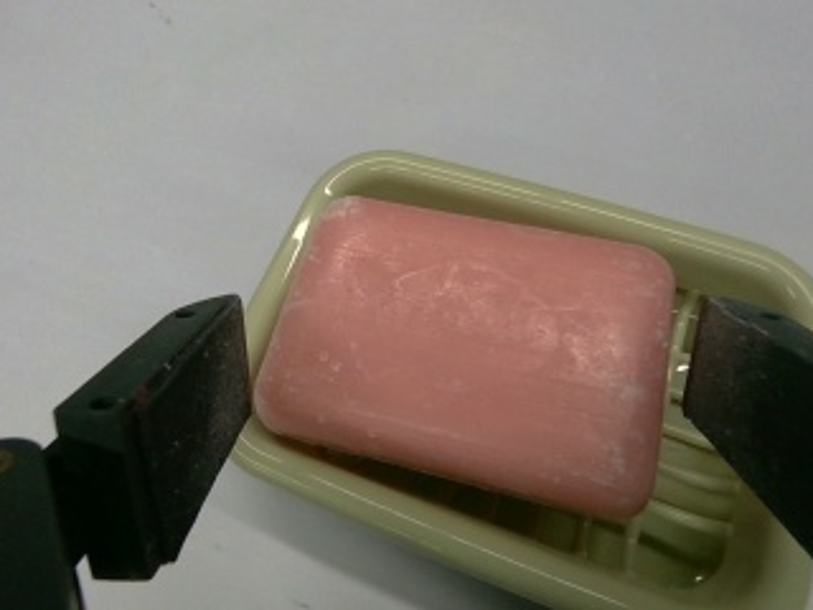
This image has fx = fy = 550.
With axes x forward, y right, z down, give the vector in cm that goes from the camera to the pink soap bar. [10.4, 0.9, 0.9]
